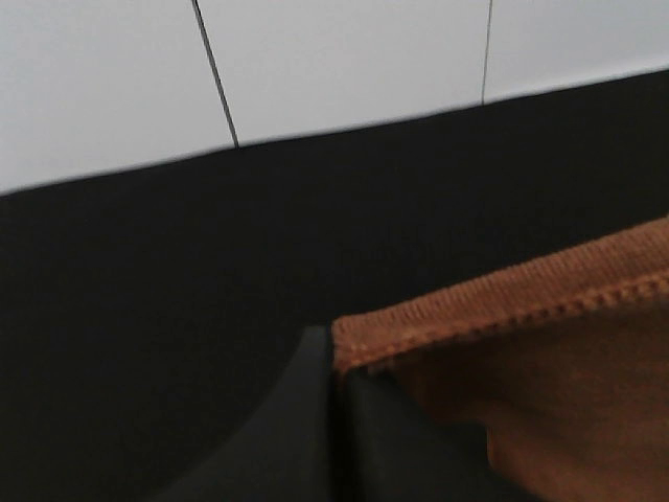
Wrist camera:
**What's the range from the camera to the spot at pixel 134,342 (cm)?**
53.6cm

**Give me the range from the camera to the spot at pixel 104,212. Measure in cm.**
70.8cm

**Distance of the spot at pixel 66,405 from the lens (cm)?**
48.9cm

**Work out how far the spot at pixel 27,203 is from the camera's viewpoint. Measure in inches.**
29.4in

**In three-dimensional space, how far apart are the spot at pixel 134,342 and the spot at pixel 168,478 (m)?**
0.156m

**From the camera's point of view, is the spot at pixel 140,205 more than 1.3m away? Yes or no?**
no

